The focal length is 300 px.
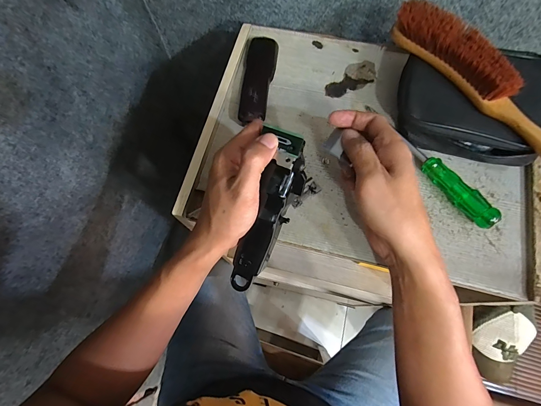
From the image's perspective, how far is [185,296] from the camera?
0.326 m

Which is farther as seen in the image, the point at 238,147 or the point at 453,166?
the point at 453,166

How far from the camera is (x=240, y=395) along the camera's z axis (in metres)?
0.386

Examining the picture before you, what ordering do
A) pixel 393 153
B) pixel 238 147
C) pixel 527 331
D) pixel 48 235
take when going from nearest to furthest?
pixel 393 153 → pixel 238 147 → pixel 48 235 → pixel 527 331

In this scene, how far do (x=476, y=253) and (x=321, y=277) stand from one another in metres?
0.309

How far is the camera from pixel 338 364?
1.999 feet

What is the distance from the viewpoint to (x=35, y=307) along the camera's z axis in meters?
0.464

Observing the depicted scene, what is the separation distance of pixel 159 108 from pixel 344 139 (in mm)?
522

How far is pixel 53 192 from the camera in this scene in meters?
0.453

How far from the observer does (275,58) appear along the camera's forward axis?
42.2cm

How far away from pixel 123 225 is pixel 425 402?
60.3 centimetres

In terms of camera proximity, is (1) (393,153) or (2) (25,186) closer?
(1) (393,153)

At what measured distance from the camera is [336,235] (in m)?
0.343

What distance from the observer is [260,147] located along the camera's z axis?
26.7cm

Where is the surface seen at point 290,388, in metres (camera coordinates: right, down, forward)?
(0.036, 0.328, 0.536)

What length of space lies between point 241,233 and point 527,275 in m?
0.302

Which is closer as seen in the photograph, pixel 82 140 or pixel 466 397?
pixel 466 397

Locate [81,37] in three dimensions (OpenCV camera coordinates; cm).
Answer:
(-28.4, -24.9, 45.6)

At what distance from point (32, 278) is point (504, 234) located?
627 millimetres

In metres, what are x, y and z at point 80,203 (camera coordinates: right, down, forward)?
(-0.322, 0.002, 0.514)

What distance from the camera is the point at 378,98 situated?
399 mm

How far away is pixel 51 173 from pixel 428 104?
0.511 m

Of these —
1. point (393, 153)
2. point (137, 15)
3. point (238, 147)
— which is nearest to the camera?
point (393, 153)
